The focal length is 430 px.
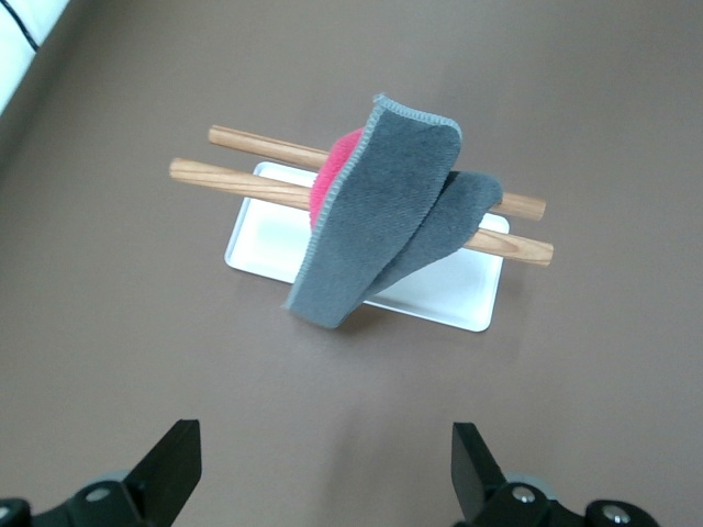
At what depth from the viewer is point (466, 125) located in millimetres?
407

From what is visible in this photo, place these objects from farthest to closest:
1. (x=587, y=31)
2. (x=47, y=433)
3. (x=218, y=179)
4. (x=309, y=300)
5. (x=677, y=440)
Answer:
(x=587, y=31), (x=47, y=433), (x=677, y=440), (x=309, y=300), (x=218, y=179)

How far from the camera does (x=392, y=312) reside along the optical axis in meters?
0.369

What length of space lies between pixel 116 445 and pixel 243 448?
10.8 centimetres

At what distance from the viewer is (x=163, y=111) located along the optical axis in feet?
1.402

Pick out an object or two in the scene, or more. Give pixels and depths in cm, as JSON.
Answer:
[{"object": "rack", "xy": [508, 245], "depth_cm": 24.7}, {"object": "towel", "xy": [378, 219], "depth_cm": 24.3}]

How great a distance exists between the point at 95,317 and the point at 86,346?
0.085 ft

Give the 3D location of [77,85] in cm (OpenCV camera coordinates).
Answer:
(-28.9, -19.1, 43.9)

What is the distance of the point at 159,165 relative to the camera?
414 millimetres

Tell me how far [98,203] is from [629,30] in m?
0.552

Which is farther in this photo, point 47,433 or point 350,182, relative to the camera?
point 47,433

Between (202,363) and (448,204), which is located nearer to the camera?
(448,204)

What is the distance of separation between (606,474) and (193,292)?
37.4cm

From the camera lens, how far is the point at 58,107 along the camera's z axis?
17.08 inches

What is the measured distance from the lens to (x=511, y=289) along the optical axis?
1.211ft

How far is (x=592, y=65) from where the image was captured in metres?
0.416

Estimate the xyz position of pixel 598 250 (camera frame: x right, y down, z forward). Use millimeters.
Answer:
(215, -15, 373)

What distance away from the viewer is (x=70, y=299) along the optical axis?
1.266 feet
